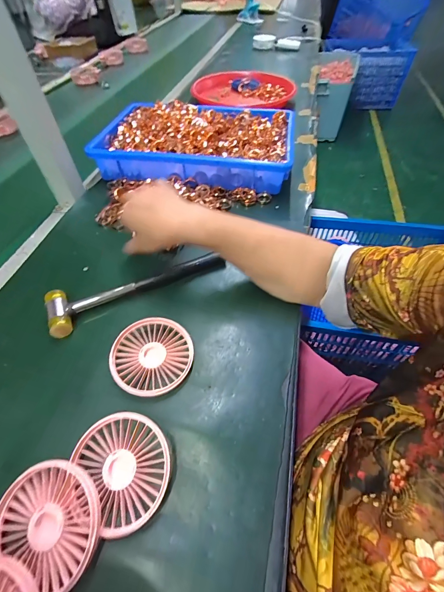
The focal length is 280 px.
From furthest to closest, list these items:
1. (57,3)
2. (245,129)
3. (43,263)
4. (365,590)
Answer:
1. (57,3)
2. (245,129)
3. (43,263)
4. (365,590)

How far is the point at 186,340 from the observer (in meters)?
0.324

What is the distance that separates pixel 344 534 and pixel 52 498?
234 millimetres

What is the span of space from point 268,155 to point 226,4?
1.694 metres

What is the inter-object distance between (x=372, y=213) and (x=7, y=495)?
207.5 cm

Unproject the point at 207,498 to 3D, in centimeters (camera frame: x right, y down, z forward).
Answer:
(-1.3, 17.5, 23.9)

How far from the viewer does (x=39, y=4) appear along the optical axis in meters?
1.181

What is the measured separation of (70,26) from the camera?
1.211 meters

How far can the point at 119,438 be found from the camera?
0.842 ft

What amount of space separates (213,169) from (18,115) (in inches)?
11.55

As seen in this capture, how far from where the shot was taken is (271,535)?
8.88 inches

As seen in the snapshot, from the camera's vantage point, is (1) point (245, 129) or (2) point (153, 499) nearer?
(2) point (153, 499)

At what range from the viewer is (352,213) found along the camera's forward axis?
1823mm

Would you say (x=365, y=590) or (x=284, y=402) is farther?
(x=284, y=402)

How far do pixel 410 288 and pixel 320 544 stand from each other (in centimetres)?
23.9

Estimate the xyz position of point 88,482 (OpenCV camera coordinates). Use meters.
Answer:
(-0.111, 0.154, 0.227)

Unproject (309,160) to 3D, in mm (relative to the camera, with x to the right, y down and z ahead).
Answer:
(180, -279, 587)

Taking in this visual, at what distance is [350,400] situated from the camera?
465 millimetres

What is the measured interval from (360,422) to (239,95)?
2.866 feet

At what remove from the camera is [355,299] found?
1.020ft

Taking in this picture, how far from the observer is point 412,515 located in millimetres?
188

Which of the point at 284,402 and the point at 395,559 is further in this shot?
the point at 284,402

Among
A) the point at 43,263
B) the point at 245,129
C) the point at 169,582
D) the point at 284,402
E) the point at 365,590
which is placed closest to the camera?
the point at 365,590
